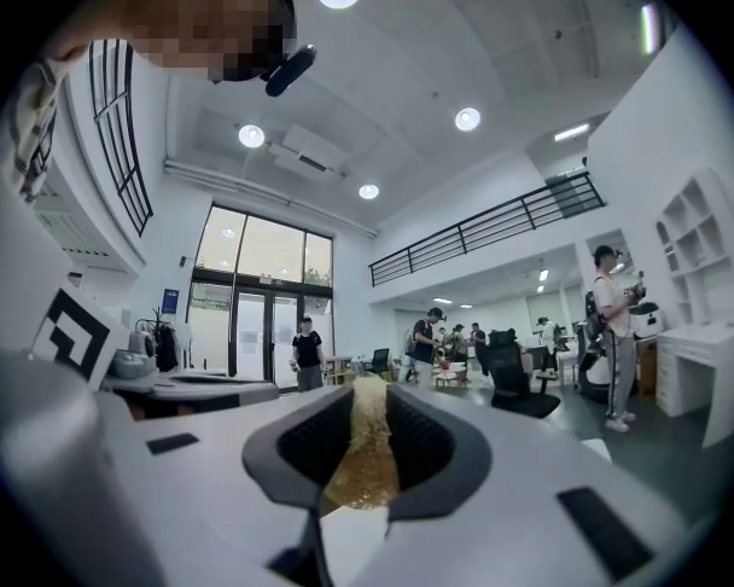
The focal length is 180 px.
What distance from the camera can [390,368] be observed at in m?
4.865

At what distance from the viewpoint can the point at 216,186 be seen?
3.006 metres

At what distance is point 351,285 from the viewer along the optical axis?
5252mm

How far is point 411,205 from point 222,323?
5638mm

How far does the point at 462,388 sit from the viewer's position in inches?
133.72

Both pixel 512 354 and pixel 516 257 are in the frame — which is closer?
pixel 512 354

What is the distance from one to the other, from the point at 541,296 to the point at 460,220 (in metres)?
3.467

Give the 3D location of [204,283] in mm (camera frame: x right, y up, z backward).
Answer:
(-3370, 212, -3063)

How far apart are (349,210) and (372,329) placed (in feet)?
12.072

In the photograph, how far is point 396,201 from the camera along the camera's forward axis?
203.98 inches

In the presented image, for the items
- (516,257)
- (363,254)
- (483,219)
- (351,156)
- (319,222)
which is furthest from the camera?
(363,254)

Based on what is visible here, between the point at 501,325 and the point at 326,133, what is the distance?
23.265 feet

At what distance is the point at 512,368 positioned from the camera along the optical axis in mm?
1462

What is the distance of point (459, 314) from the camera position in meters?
5.739

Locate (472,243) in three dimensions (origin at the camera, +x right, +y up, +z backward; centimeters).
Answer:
(236.5, 113.0, -364.3)

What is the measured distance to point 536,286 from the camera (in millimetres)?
4129

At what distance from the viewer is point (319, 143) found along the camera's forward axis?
3.101 m

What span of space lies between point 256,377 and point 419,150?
21.641 feet

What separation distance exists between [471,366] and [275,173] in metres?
7.720

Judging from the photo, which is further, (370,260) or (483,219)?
(370,260)

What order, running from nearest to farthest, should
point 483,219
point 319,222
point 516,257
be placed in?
point 516,257 → point 483,219 → point 319,222

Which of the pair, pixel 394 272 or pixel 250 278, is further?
pixel 394 272

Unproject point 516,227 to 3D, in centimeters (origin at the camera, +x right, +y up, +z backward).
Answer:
(306.9, 136.8, -298.0)
